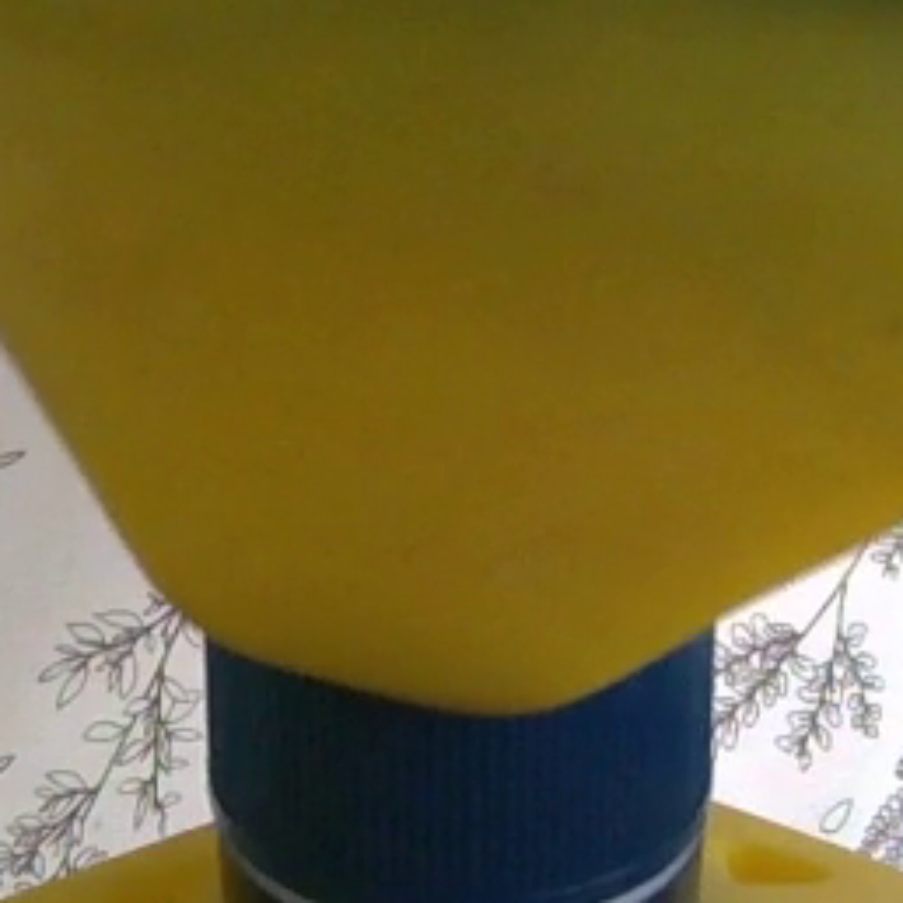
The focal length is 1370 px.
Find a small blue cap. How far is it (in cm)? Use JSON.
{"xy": [390, 810], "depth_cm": 6.0}
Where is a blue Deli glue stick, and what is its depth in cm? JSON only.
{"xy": [460, 890], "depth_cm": 6.1}
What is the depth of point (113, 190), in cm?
3.7
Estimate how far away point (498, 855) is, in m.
0.060
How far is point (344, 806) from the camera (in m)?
0.061
